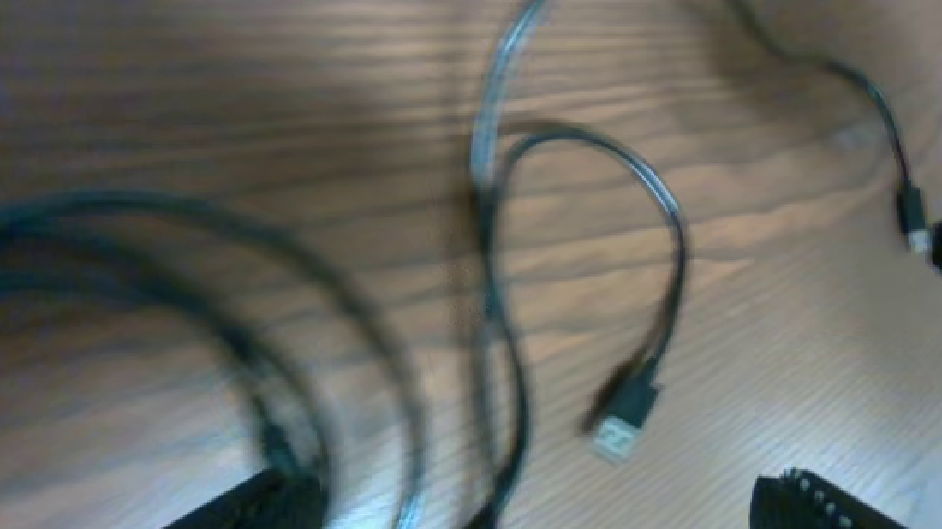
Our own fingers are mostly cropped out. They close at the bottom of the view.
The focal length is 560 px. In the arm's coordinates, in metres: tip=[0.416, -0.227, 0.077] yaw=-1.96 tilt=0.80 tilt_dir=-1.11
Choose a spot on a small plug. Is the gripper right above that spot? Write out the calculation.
Small plug: at (913, 218)
Where the gripper would land: (379, 447)
Offset right in the picture: about 0.324 m
Offset up in the picture: about 0.118 m
Picture right, in the arm's axes = (cos(yaw), sin(yaw)) = (cos(-1.96), sin(-1.96)) = (-0.379, -0.925)
Picture up, in the arm's axes = (-sin(yaw), cos(yaw)) = (0.925, -0.379)
Move = offset right * picture right + offset up * picture up = 0.324 * (-0.379, -0.925) + 0.118 * (0.925, -0.379) = (-0.014, -0.344) m
Goal = tip + move = (0.416, -0.227) + (-0.014, -0.344) = (0.402, -0.571) m
Distance to move = sqrt((-0.014)^2 + (-0.344)^2) = 0.344 m
Lined up (within 0.02 m)? 0.344 >= 0.02, so no
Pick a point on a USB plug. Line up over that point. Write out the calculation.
USB plug: at (619, 423)
Where the gripper would land: (379, 447)
Offset right in the picture: about 0.083 m
Offset up in the picture: about 0.004 m
Picture right, in the arm's axes = (cos(yaw), sin(yaw)) = (cos(-1.96), sin(-1.96)) = (-0.379, -0.925)
Picture up, in the arm's axes = (-sin(yaw), cos(yaw)) = (0.925, -0.379)
Move = offset right * picture right + offset up * picture up = 0.083 * (-0.379, -0.925) + 0.004 * (0.925, -0.379) = (-0.028, -0.078) m
Goal = tip + move = (0.416, -0.227) + (-0.028, -0.078) = (0.388, -0.305) m
Distance to move = sqrt((-0.028)^2 + (-0.078)^2) = 0.083 m
Already lined up (within 0.02 m)? 0.083 >= 0.02, so no
